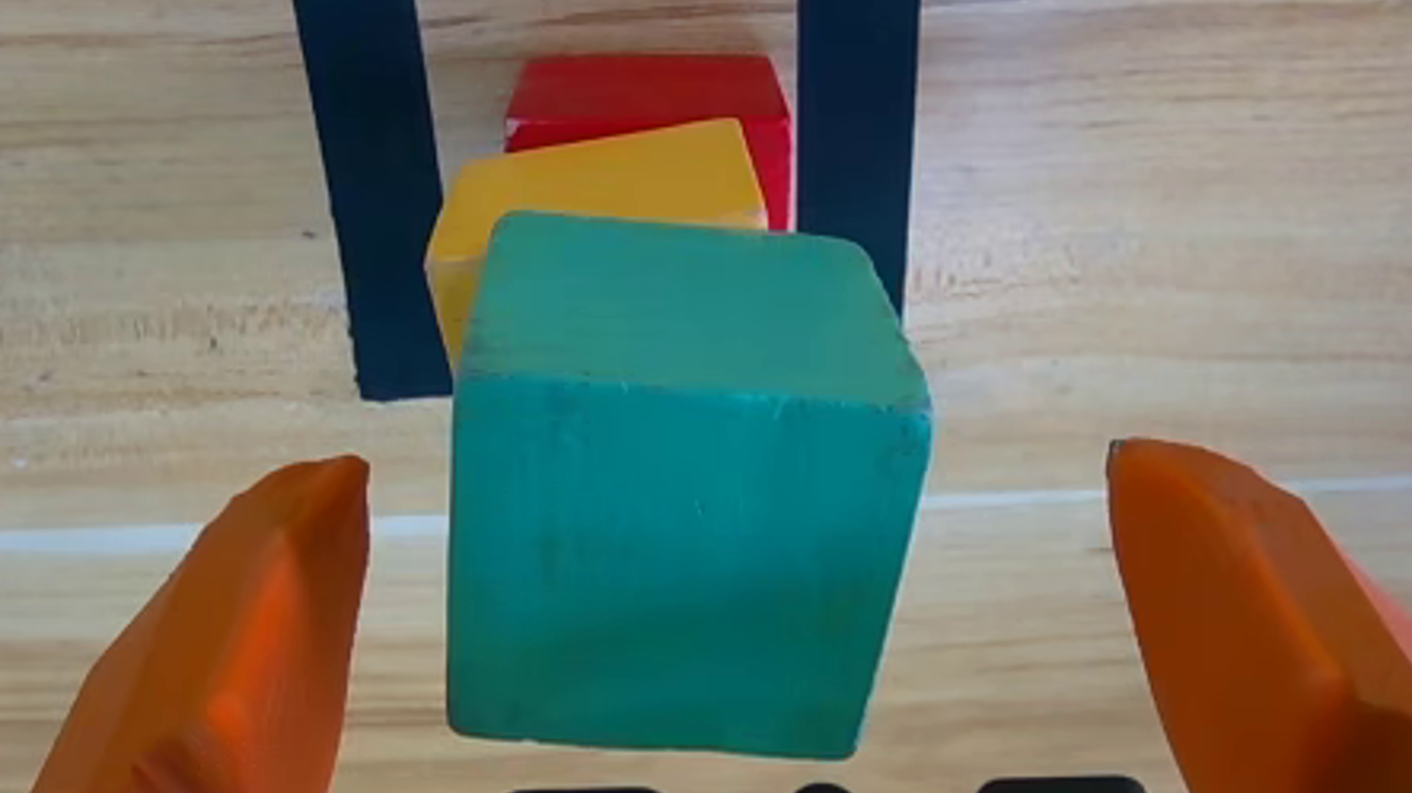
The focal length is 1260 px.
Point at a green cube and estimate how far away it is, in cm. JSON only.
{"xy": [677, 485], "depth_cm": 10.0}
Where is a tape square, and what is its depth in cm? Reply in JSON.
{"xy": [352, 103], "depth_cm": 21.1}
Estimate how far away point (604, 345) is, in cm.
9.9
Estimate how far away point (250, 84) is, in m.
0.209
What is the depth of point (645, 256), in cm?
11.3
